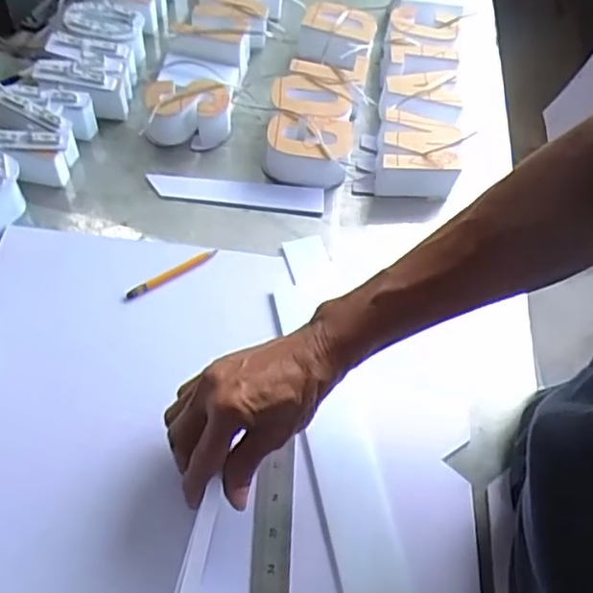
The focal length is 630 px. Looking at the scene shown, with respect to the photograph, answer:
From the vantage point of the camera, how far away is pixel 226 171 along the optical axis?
2.207 ft

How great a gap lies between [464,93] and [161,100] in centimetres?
32.5

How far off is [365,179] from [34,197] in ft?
1.08

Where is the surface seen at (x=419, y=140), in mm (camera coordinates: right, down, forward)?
(125, -159, 636)

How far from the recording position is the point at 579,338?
1.34m

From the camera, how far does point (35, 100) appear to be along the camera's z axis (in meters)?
0.60

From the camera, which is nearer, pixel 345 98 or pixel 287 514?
pixel 287 514

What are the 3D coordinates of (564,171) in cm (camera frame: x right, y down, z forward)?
(15.7, -7.3, 36.7)

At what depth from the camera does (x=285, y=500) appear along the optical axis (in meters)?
0.48

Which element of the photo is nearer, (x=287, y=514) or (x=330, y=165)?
(x=287, y=514)

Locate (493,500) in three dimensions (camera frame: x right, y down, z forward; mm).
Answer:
(160, 165, 507)

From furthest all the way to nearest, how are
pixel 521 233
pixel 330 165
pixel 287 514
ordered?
pixel 330 165 > pixel 287 514 > pixel 521 233

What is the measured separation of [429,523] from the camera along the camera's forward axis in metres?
0.50

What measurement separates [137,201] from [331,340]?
1.004 feet

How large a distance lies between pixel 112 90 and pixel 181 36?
4.21 inches

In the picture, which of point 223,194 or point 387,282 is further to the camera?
point 223,194

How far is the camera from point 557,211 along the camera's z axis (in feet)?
1.22

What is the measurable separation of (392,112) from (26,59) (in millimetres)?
411

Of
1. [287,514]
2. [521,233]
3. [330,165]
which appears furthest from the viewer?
[330,165]

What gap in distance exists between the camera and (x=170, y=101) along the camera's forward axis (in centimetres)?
62.5

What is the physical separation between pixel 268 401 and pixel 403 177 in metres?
0.32

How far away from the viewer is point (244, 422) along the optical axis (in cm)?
40.6

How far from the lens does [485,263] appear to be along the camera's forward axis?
391mm
